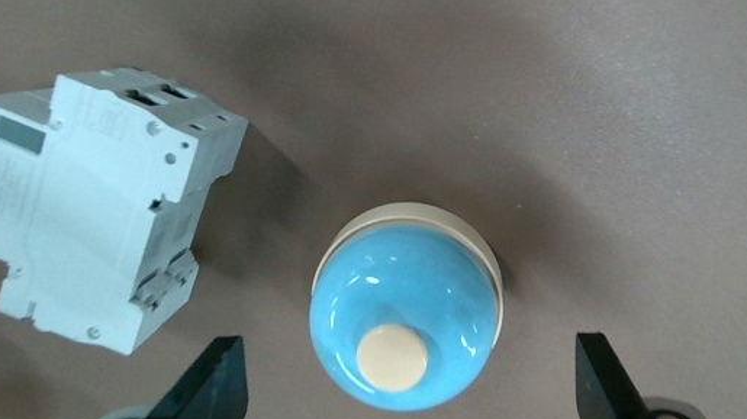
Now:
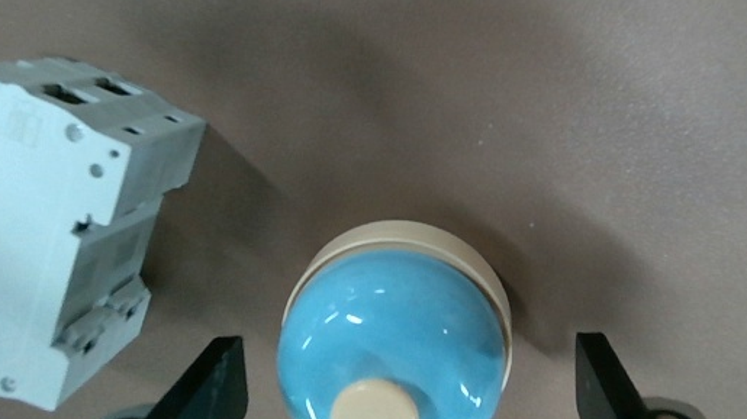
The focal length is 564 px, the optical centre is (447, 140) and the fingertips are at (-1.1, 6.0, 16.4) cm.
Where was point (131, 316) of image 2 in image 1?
[184, 283]
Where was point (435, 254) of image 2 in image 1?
[440, 229]
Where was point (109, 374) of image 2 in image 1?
[162, 335]
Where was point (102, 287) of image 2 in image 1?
[165, 256]
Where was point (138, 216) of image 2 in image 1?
[193, 199]
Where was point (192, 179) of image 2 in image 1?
[235, 168]
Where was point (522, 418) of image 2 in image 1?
[512, 371]
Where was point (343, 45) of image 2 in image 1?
[362, 57]
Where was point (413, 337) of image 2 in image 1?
[422, 294]
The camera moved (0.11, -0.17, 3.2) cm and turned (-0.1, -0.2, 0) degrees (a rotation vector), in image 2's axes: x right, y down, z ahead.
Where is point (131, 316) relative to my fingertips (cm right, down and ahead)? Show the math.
Same point in image 1: (184, 283)
Lens distortion: small
With the camera's turn undone = (184, 283) rotated by (0.1, 0.2, 0) degrees = (187, 282)
Disparity in x = 187 − 131 = 56 px
Pixels from centre = 187 − 447 = -260 px
Depth = (focal length × move right − pixels from centre × move ahead) / disparity = (564 × 0.11 − (-260) × 3.2) / 56 = (62.04 − (-832)) / 56 = 894.04 / 56 = 16.0 cm
Right of the camera ≈ -9.1 cm
Down from the camera ≈ 5.1 cm
From the fingertips = (right, down, depth) − fingertips = (-9.1, 5.1, 16.0) − (-1.1, 6.0, 16.4) = (-8.0, -0.9, -0.4) cm
Between the fingers? no
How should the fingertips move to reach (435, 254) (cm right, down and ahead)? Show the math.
Same point in image 1: (440, 229)
Lens distortion: small
With the camera's turn undone = (440, 229) rotated by (0.1, 0.2, 0) degrees = (442, 228)
Disparity in y = 228 − 254 = -26 px
Pixels from centre = 228 − 140 = 88 px
Depth = (focal length × move down − pixels from centre × move ahead) / disparity = (564 × (-0.17) − 88 × 3.2) / (-26) = (-95.88 − 281.6) / (-26) = -377.48 / (-26) = 14.5 cm
Right of the camera = (x − centre x) × depth / focal length = (435 − 447) × 14.5 / 564 = -0.3 cm
Down from the camera = (y − centre y) × depth / focal length = (254 − 140) × 14.5 / 564 = 2.9 cm
From the fingertips = (right, down, depth) − fingertips = (-0.3, 2.9, 14.5) − (-1.1, 6.0, 16.4) = (0.8, -3.1, -1.9) cm
Between the fingers? no
